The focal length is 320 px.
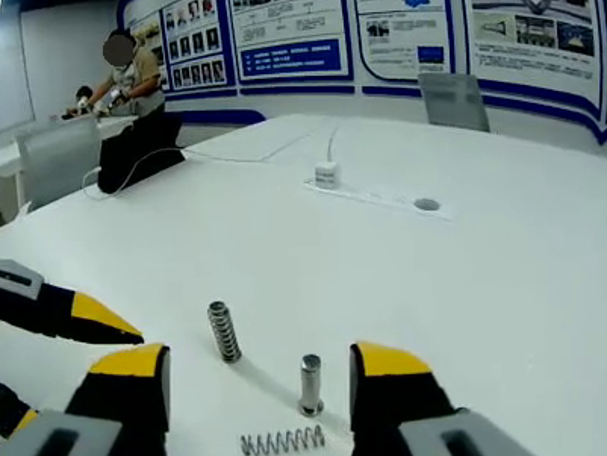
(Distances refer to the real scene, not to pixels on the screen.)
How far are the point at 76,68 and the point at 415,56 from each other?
440.3 centimetres

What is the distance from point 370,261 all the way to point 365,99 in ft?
7.01

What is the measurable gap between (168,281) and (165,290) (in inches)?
0.60

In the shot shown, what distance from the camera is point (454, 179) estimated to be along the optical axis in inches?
21.14

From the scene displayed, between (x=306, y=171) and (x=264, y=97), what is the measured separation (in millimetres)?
2408

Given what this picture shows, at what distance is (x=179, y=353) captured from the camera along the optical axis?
0.24 m

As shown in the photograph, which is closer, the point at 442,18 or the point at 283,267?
the point at 283,267

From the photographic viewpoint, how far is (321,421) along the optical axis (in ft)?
0.62

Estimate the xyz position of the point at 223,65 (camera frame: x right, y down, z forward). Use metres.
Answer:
(-0.769, -1.607, 2.794)

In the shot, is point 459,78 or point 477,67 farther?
point 477,67

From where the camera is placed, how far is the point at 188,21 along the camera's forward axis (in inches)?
107.08

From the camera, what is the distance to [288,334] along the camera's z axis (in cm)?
26.5

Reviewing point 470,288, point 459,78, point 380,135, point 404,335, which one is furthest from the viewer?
point 459,78

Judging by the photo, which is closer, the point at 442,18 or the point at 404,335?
the point at 404,335

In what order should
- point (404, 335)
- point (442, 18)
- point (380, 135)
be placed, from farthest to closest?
point (442, 18) → point (380, 135) → point (404, 335)

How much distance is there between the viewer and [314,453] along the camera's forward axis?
6.60 inches

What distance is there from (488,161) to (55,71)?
4.93m

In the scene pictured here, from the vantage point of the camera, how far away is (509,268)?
0.31 metres

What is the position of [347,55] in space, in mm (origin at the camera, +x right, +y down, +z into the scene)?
(358, -1256, 2091)

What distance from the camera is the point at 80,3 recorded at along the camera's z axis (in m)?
2.90

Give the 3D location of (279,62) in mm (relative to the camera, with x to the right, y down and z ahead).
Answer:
(-178, -1400, 2447)

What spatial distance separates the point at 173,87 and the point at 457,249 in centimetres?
390.0

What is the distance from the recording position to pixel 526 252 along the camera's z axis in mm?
327
